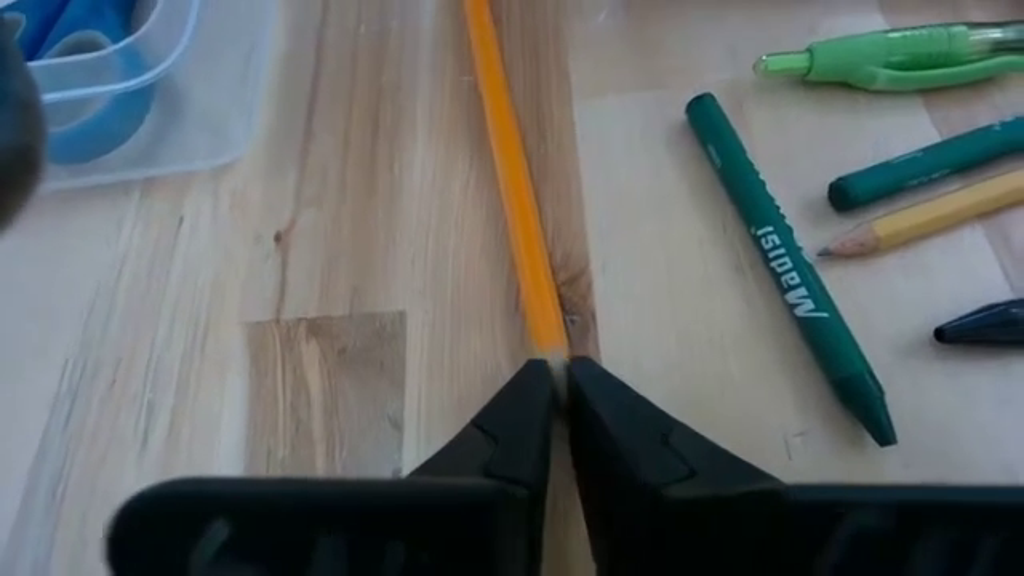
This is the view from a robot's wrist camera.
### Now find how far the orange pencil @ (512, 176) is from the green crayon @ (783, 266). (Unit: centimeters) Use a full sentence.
The distance separating the green crayon and the orange pencil is roughly 6.5 cm.

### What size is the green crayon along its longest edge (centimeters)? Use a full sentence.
In the real world, the longest dimension of the green crayon is about 8.8 cm.

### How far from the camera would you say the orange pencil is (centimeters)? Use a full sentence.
Relative to the camera, the orange pencil sits at a depth of 13.0 cm.

